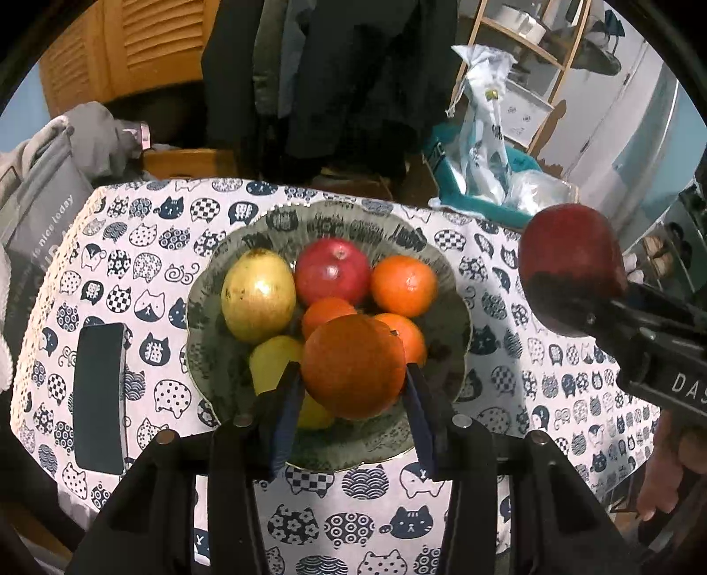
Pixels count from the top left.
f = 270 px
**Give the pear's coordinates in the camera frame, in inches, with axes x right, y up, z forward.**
(-2.8, 0.1, 7.9)

